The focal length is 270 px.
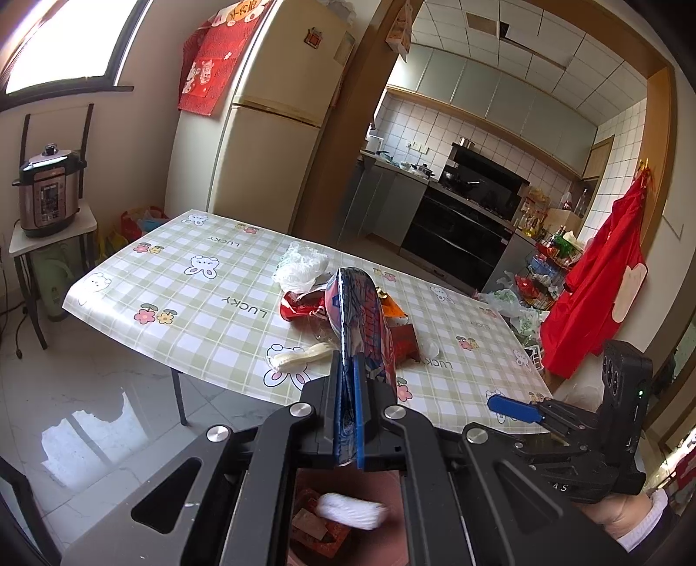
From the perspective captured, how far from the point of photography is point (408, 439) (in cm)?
6.7

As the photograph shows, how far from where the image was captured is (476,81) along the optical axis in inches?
71.08

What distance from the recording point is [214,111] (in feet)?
2.292

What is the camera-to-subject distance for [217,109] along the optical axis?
0.698 m

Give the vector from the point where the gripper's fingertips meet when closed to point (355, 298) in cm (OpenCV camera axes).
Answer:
(0.5, -3.0, 1.4)

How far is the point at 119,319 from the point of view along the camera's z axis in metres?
0.332

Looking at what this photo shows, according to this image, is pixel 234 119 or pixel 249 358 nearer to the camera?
pixel 249 358

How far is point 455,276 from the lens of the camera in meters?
2.405

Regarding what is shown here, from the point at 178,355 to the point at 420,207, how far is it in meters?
2.368

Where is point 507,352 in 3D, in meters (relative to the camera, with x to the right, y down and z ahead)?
(0.492, 0.190, 0.696)

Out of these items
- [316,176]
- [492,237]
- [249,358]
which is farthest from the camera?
[492,237]

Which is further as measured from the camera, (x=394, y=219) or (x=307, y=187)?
(x=394, y=219)

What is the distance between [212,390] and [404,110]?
3156 millimetres

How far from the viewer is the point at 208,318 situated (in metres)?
0.426

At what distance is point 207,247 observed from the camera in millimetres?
620

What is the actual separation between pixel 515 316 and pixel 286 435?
1.817m

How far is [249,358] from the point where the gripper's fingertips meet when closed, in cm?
31.3

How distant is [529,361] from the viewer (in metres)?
0.697

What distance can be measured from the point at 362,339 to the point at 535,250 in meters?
2.424

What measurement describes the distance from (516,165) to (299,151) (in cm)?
242.6

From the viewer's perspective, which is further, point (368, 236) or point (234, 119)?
point (368, 236)

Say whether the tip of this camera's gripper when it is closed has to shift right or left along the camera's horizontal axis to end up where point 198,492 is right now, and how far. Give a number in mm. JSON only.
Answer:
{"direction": "left", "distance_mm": 35}

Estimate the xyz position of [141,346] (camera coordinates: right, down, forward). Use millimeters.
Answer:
(-324, 90, 325)

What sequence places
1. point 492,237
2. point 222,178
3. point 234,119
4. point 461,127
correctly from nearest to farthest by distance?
point 234,119
point 222,178
point 492,237
point 461,127

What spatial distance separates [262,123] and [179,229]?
18.24 inches

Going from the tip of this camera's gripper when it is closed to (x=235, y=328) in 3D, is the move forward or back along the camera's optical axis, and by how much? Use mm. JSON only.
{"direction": "forward", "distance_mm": 303}

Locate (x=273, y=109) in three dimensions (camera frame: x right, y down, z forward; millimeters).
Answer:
(-256, -634, 768)
